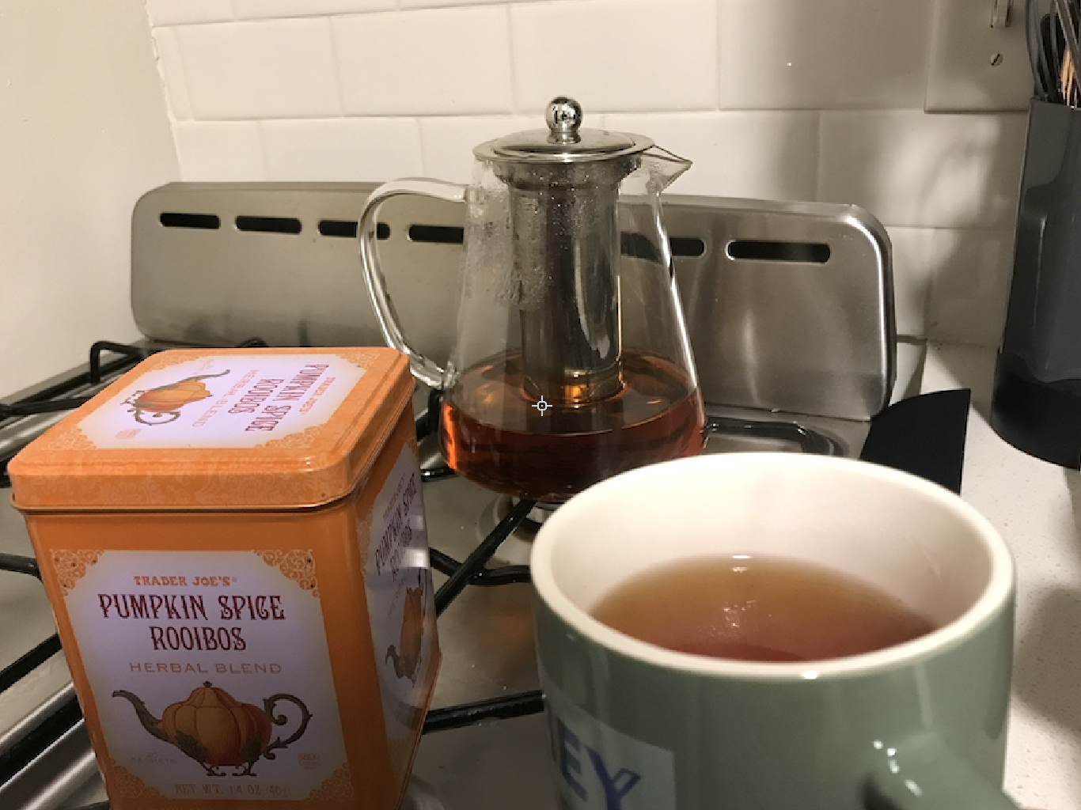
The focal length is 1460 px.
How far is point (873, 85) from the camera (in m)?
0.682
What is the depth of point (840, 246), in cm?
62.3
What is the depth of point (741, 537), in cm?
41.3
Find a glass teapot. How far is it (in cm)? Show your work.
Pixel: (559, 311)
Edges: (552, 100), (563, 499)
Apparent span = √((563 − 552)² + (499 − 100)²) = 399 px
True span ≈ 15.4 cm
Distance from the camera = focal length × true span ÷ apparent span = 1460 × 15.4 ÷ 399 = 56.4 cm
